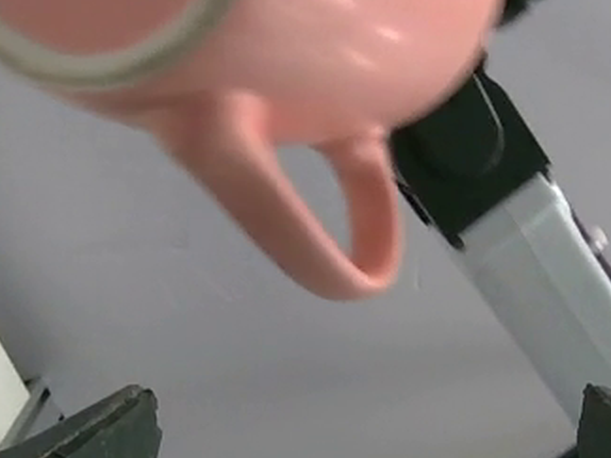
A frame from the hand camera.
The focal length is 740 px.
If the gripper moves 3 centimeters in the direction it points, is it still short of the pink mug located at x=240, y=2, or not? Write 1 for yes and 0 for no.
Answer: 0
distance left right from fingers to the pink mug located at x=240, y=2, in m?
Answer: Left 0.018 meters
